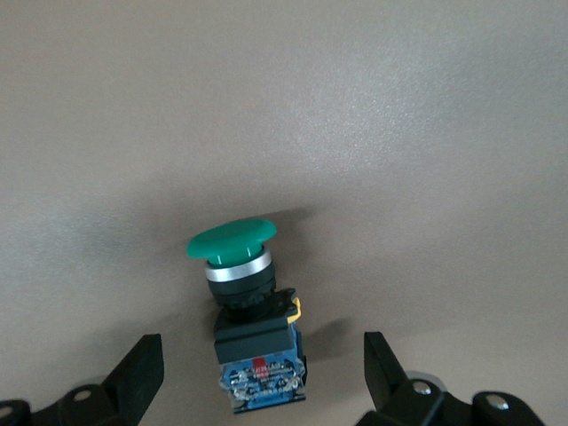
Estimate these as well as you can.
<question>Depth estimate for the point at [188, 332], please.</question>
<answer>17.6 cm</answer>
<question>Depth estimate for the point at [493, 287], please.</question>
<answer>17.0 cm</answer>
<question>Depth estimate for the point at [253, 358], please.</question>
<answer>15.1 cm</answer>
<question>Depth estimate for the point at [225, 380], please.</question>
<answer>15.3 cm</answer>
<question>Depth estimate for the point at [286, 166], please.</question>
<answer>16.5 cm</answer>
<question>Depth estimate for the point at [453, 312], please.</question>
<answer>17.2 cm</answer>
